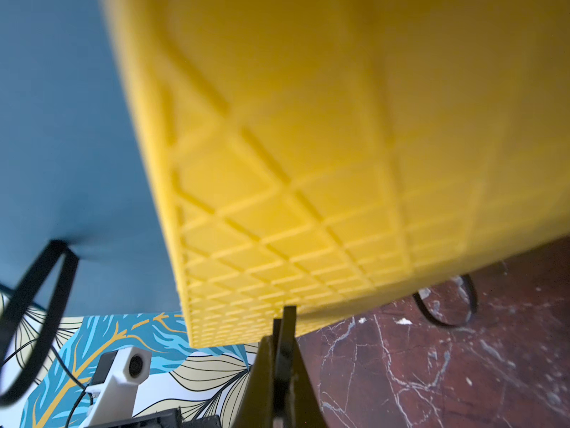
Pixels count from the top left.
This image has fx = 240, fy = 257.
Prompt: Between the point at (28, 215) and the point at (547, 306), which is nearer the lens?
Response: The point at (28, 215) is closer to the camera.

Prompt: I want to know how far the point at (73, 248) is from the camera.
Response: 7.5 centimetres, roughly.

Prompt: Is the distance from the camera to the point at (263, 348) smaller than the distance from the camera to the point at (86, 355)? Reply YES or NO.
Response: YES

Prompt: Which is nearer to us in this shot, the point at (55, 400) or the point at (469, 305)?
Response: Going with the point at (469, 305).

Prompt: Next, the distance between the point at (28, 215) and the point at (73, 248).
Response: Close to 2.0 centimetres.

